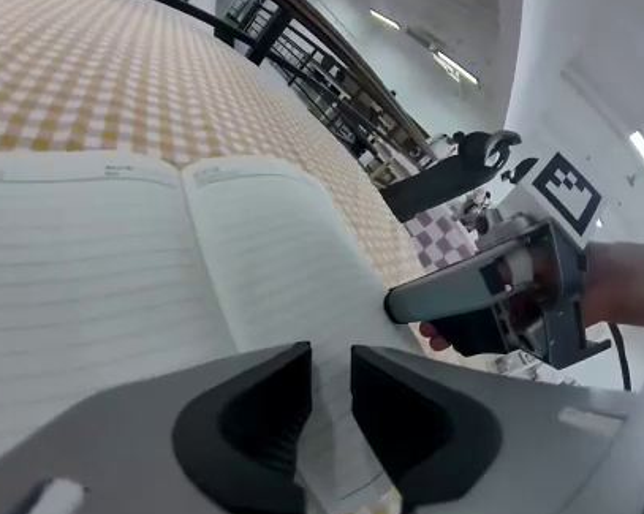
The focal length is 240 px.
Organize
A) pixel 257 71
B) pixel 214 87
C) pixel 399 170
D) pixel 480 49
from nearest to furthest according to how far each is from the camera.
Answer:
pixel 214 87 → pixel 257 71 → pixel 399 170 → pixel 480 49

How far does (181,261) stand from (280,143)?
0.231 meters

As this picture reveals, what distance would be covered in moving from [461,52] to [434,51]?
0.826m

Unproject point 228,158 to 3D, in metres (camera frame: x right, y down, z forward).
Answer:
(-0.084, -0.086, 0.194)

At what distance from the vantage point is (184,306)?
0.104m

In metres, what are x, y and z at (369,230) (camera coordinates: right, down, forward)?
(0.065, -0.037, 0.320)

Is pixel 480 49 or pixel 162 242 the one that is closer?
pixel 162 242

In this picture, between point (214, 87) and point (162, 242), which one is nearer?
point (162, 242)

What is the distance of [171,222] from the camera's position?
12.2cm

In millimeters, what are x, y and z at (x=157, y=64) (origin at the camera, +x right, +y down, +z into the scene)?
(-200, -222, 196)

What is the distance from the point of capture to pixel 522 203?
0.143 m

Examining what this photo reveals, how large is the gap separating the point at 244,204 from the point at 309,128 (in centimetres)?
31.8

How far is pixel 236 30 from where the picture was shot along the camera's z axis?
0.579m

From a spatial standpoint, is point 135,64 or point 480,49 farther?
point 480,49

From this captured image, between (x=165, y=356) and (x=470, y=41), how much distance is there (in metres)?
6.329

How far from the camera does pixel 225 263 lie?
0.436 feet

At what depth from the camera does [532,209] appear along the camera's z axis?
0.442ft

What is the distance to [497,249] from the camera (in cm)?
13.9

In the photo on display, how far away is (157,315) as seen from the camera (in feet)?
0.307

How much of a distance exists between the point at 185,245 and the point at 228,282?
31 millimetres

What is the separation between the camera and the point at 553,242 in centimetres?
11.9

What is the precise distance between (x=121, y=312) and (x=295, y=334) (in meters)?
0.088

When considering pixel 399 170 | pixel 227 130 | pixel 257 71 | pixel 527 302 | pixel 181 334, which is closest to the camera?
pixel 181 334
